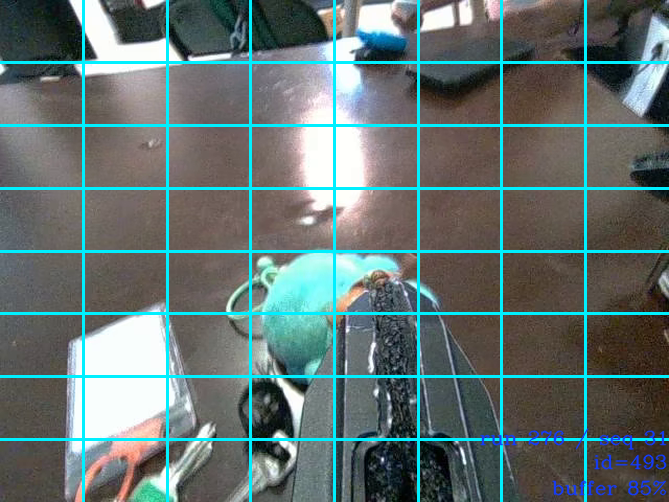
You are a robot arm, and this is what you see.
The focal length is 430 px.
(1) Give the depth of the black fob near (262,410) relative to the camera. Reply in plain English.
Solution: Seen from the camera, the black fob near (262,410) lies at a depth of 8.2 inches.
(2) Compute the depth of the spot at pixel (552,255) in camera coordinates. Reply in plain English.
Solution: In this image, the depth of the spot at pixel (552,255) is roughly 11.4 inches.
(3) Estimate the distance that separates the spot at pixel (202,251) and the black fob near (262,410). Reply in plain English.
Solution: The vector from the spot at pixel (202,251) to the black fob near (262,410) has a length of 5.7 inches.
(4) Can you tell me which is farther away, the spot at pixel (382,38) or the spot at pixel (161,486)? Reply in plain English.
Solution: Measured from the camera, the farther of the spot at pixel (382,38) and the spot at pixel (161,486) is the spot at pixel (382,38).
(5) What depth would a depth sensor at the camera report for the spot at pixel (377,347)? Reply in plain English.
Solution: The camera sees the spot at pixel (377,347) at a depth of 3.2 inches.
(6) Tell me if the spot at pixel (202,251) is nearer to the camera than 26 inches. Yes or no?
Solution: yes
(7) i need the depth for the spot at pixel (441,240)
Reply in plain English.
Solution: The distance from the camera to the spot at pixel (441,240) comes out to 12.3 inches.
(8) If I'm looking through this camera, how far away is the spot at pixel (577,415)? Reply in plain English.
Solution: The camera depth at the spot at pixel (577,415) is 8.1 inches.
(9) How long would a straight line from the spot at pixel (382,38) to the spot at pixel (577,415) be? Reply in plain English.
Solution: The spot at pixel (382,38) and the spot at pixel (577,415) are 21.3 inches apart.
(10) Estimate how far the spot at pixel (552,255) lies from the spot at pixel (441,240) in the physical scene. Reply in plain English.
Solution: A straight line from the spot at pixel (441,240) to the spot at pixel (552,255) would be 2.9 inches long.
